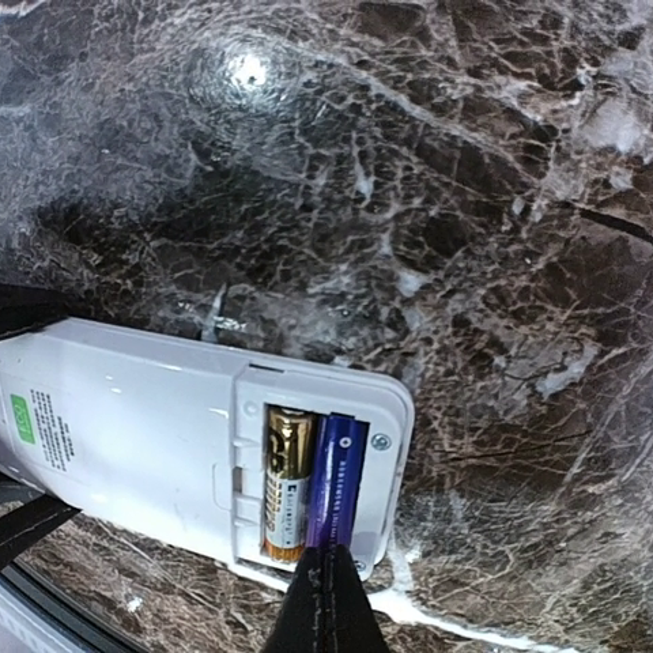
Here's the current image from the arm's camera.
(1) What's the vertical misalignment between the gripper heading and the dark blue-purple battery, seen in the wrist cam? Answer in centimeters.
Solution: up by 2.6
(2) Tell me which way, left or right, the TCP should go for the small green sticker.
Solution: left
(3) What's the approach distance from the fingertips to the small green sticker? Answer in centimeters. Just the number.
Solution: 2.6
